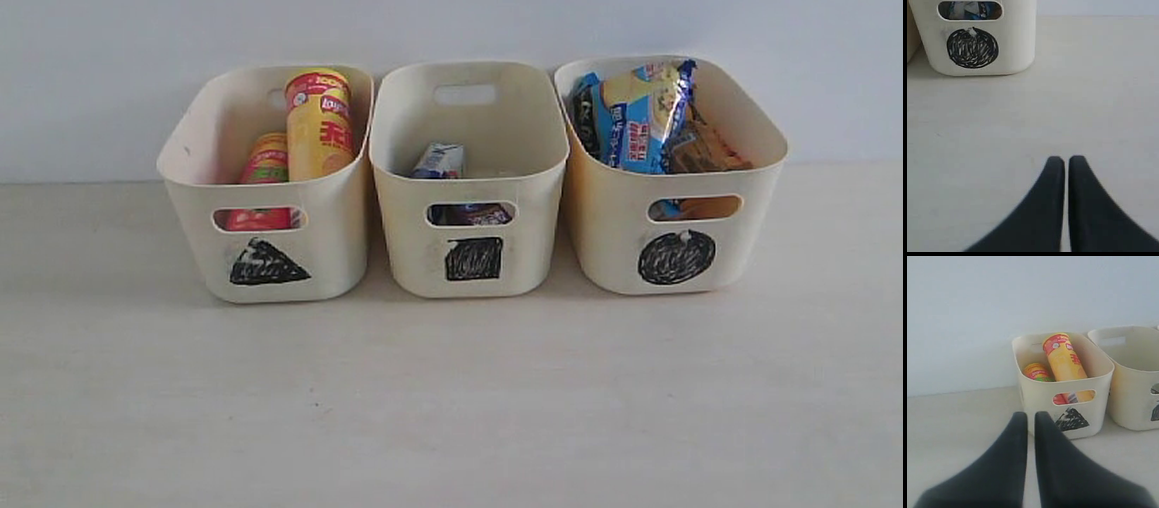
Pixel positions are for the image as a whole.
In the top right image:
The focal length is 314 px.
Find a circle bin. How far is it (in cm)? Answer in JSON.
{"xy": [973, 49], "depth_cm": 43.5}
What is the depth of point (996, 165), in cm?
33.2
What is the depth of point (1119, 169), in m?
0.333
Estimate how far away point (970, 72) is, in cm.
45.9
